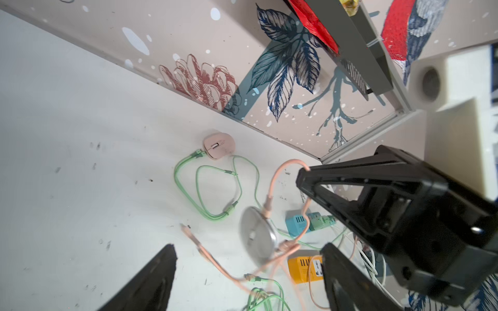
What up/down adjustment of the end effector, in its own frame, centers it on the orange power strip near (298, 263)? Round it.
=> down by 32 centimetres
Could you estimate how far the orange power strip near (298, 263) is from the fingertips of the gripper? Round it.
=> 39 centimetres
